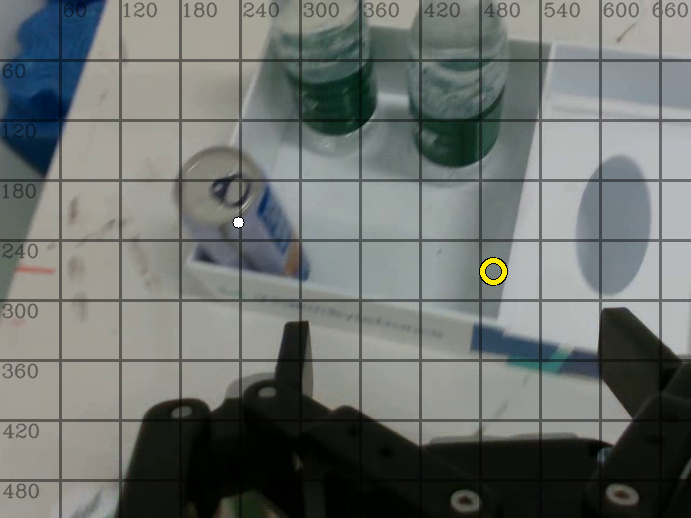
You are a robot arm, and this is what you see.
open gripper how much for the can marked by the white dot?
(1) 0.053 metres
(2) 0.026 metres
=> 1
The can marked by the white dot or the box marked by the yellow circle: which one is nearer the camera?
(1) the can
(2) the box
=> 1
